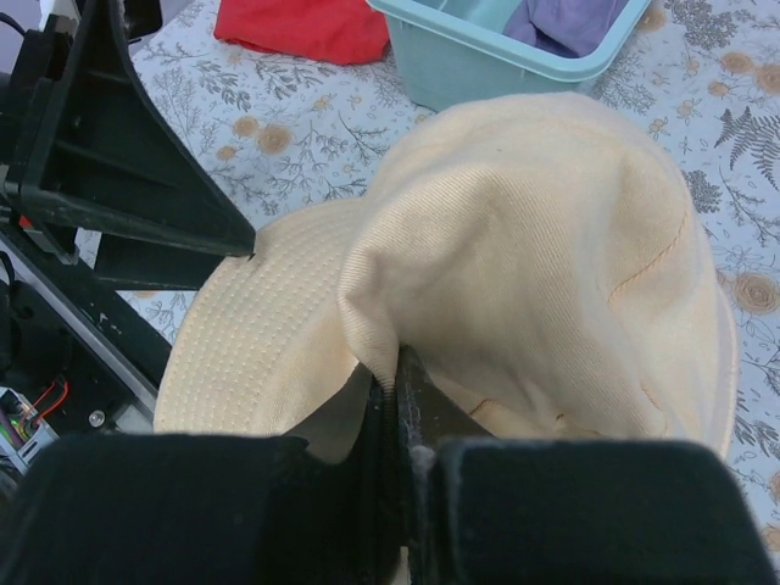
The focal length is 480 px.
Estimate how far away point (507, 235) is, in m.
0.126
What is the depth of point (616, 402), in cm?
13.5
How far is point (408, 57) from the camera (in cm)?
44.4
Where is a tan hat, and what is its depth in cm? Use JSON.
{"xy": [524, 243], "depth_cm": 12.5}
